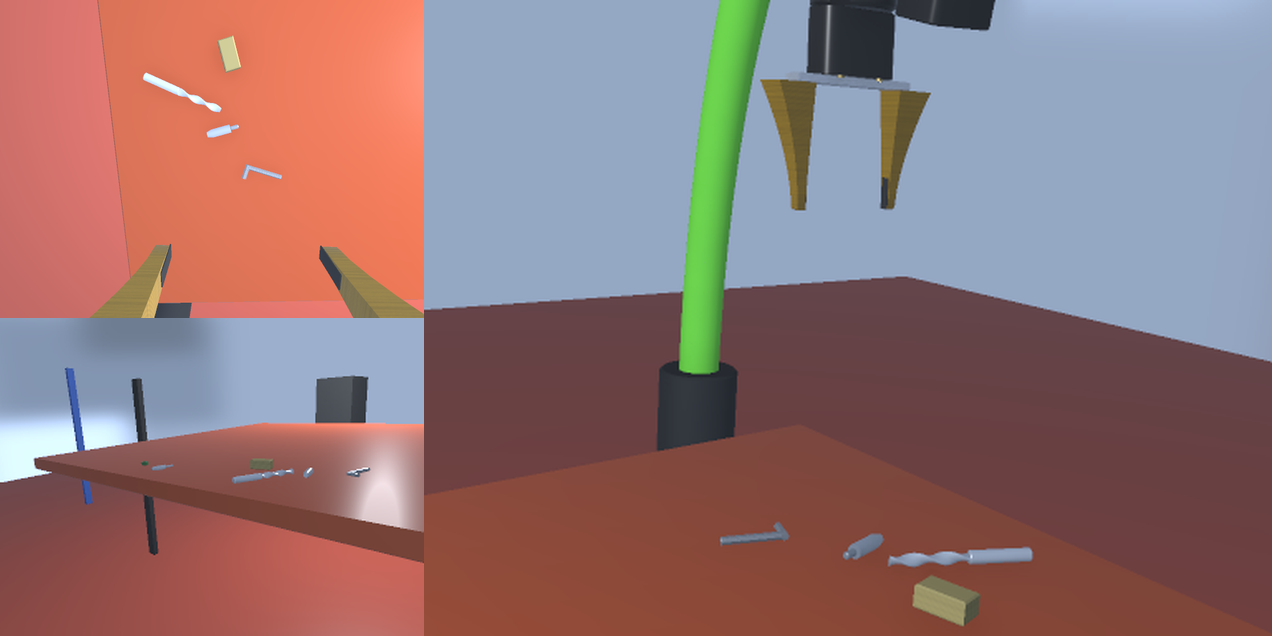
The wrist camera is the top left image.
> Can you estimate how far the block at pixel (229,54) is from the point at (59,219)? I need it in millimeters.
1219 millimeters
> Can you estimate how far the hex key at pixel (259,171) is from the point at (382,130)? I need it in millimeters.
171 millimeters
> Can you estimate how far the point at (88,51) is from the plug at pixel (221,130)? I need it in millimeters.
970 millimeters
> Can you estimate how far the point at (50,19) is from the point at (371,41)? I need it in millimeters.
1178 millimeters
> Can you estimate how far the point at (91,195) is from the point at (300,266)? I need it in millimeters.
1041 millimeters
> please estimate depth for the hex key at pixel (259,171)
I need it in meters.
0.378 meters
